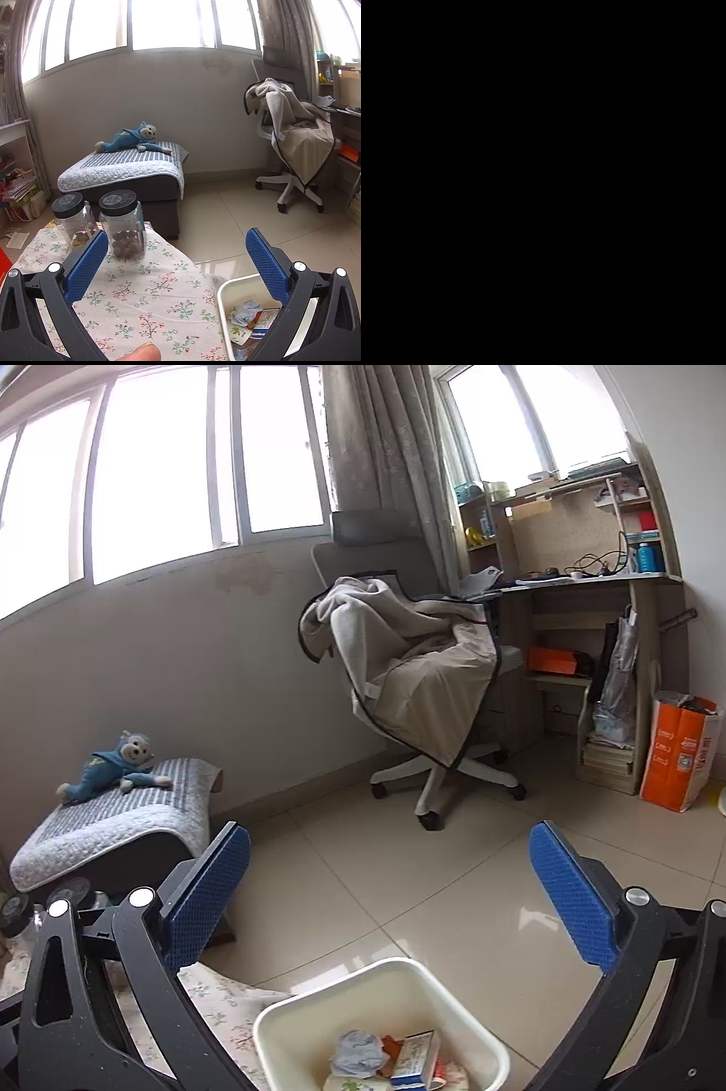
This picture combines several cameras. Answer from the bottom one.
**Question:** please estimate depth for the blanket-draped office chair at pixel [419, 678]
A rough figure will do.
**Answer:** The camera is 840 mm from the blanket-draped office chair at pixel [419, 678].

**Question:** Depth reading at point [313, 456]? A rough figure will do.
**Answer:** Its depth is about 1161 mm.

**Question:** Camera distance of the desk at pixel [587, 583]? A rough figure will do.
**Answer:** The depth is 822 mm.

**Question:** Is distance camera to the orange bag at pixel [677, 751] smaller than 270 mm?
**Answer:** No

